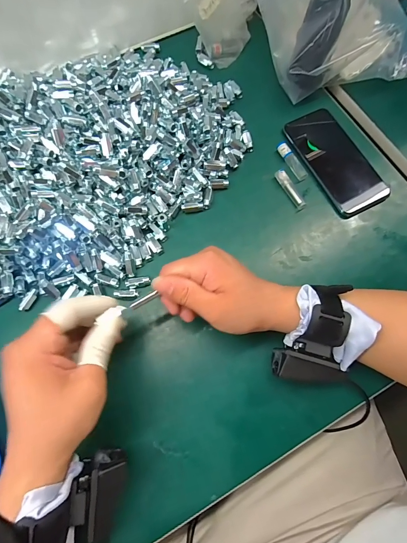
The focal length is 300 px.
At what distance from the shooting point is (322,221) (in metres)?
0.378

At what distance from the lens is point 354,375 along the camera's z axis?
1.013 feet

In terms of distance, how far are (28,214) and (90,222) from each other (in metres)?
0.077

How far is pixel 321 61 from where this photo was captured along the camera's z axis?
37.9cm

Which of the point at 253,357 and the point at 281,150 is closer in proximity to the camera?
the point at 253,357

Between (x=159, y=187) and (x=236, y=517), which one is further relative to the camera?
(x=236, y=517)

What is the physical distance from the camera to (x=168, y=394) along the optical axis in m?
0.319

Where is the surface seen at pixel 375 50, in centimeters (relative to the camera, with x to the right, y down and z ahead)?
(22.5, -28.9, 39.0)

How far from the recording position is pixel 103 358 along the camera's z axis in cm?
24.7

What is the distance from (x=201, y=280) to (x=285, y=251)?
14.1 cm

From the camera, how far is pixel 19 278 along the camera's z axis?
0.346m

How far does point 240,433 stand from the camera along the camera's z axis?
30.6 cm

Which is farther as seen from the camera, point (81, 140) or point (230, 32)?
point (230, 32)

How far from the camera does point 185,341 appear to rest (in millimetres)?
334

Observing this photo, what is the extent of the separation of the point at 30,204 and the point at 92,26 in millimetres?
296

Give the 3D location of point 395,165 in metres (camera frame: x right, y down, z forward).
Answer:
(0.267, -0.146, 0.414)

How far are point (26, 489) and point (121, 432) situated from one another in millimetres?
104

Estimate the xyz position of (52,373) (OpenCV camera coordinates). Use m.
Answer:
(-0.111, 0.075, 0.219)

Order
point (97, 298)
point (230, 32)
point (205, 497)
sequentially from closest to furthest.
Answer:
point (97, 298)
point (205, 497)
point (230, 32)

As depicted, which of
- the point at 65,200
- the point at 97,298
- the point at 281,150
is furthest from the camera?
the point at 281,150

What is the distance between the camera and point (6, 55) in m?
0.396

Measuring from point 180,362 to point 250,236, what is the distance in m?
0.171

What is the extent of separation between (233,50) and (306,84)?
0.126 metres
